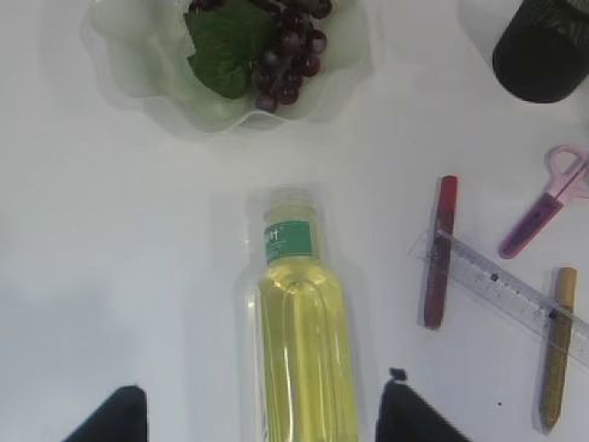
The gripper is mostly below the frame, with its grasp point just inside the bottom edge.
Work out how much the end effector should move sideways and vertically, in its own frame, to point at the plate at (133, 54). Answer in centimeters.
The sideways and vertical offset from the gripper's axis to the plate at (133, 54) is 10.3 centimeters to the left and 6.2 centimeters up.

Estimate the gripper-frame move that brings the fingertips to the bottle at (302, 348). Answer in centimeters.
Go 3.1 centimeters to the right, 12.4 centimeters down and 26.0 centimeters forward.

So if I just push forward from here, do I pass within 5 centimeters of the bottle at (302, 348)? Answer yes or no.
no

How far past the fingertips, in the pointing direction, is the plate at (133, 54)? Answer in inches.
Roughly 16.5 inches ahead of the tips.

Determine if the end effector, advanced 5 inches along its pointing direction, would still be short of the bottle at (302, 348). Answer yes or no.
yes

